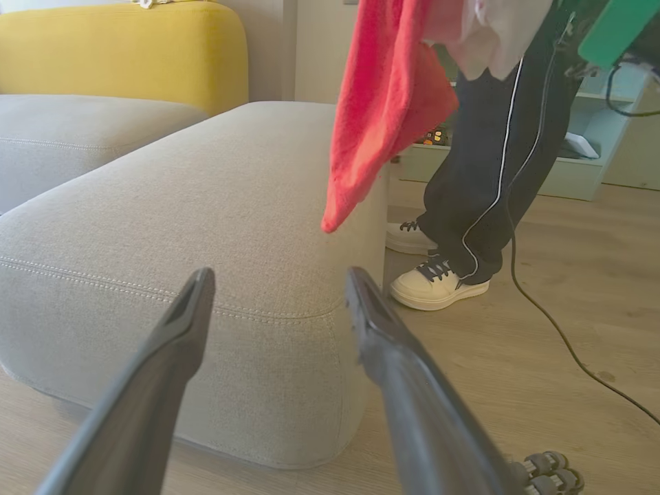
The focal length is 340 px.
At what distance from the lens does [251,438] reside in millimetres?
395

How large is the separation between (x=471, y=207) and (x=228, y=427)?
0.634m

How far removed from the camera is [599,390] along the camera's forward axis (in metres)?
0.731

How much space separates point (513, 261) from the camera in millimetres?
1082

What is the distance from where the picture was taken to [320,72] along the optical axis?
1.576 metres

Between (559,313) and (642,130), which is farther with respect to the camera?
(642,130)

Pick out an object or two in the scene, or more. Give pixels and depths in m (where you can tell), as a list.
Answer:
- black cable [572, 350]
- seat [181, 227]: 0.400 m

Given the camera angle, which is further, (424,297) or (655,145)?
(655,145)

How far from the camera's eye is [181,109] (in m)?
1.047

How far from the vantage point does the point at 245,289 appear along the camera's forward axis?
13.63 inches

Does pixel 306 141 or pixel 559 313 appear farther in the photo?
pixel 559 313

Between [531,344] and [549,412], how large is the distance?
171 millimetres

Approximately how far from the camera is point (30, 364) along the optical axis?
0.421 meters

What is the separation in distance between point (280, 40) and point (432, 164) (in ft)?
2.717

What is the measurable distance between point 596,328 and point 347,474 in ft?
2.372

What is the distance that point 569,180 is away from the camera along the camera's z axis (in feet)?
5.026

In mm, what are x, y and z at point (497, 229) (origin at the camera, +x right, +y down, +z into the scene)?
(358, -39, 771)

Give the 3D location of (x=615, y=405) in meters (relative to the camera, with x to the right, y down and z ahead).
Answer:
(0.554, 0.307, 0.704)
